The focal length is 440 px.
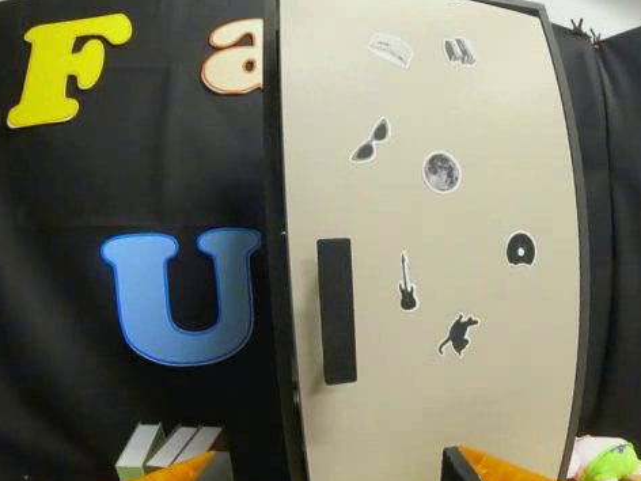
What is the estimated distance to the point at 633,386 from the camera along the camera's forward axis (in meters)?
1.004

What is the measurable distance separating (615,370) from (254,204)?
3.809ft

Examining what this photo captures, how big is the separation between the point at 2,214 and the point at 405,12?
85.5cm

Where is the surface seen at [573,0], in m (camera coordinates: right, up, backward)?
(0.925, 1.023, -1.173)

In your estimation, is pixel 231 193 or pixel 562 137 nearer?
pixel 562 137

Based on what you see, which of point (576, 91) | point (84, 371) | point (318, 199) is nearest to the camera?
point (318, 199)

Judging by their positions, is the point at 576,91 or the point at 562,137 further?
the point at 576,91

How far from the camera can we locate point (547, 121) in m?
0.466

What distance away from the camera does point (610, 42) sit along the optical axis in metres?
1.192

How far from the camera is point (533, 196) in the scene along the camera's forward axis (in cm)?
45.1

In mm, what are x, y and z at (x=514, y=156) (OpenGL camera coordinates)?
(217, 109, -448)

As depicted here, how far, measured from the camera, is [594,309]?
1.072m

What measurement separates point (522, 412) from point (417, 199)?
31.5 centimetres

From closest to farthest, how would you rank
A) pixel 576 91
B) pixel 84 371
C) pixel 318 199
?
1. pixel 318 199
2. pixel 84 371
3. pixel 576 91

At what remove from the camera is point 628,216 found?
1.113 metres

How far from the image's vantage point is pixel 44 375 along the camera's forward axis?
29.24 inches

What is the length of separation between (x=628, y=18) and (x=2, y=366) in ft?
8.042

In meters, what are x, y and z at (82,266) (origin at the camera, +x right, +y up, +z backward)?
(-0.490, -0.058, -0.795)

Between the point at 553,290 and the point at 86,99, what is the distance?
963mm

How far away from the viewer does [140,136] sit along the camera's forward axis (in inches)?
33.31

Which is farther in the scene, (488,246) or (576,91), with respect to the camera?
(576,91)

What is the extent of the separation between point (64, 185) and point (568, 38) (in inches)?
61.49

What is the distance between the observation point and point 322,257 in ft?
1.274
